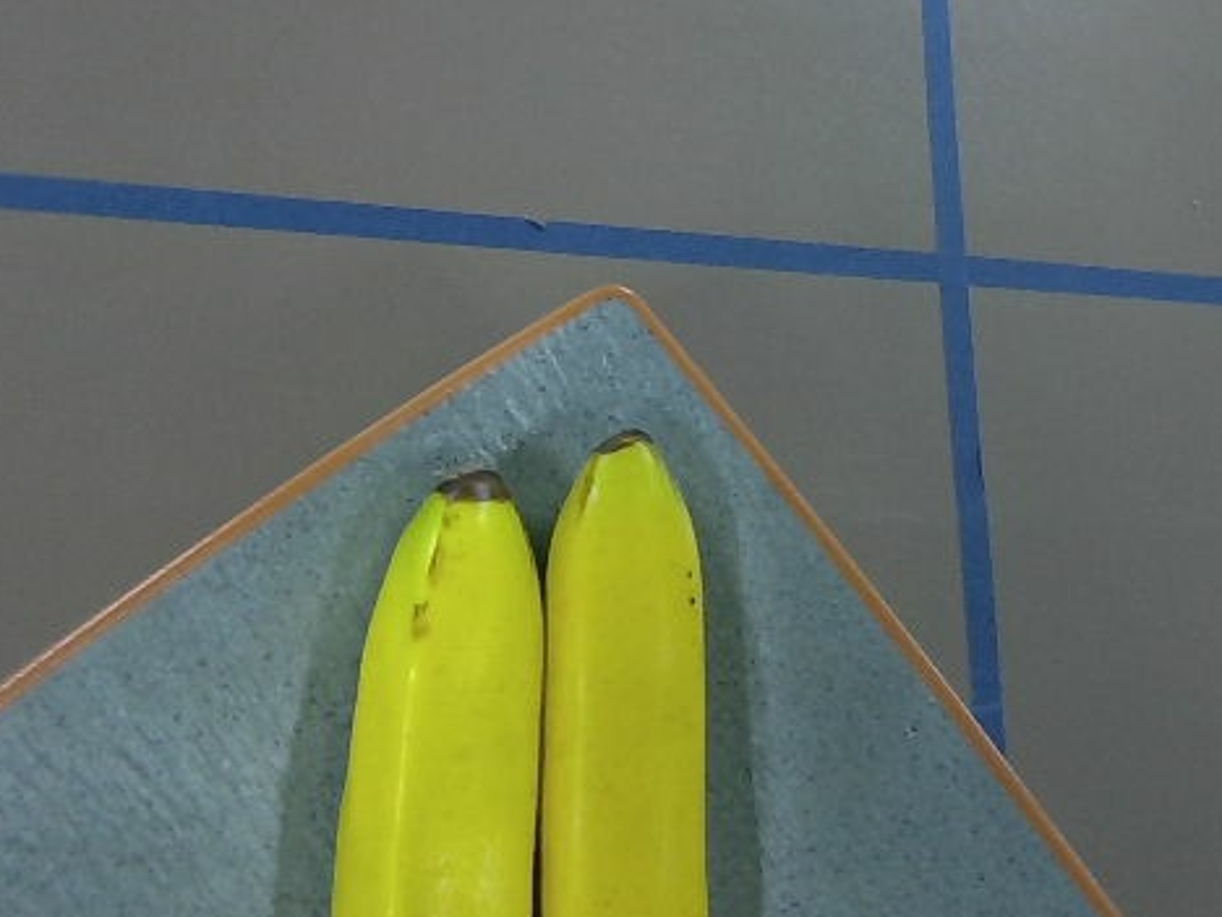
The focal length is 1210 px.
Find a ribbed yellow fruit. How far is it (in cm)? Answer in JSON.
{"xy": [434, 876], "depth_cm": 23.7}
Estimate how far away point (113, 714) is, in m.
0.251
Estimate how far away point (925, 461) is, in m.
0.378
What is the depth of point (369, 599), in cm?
27.0
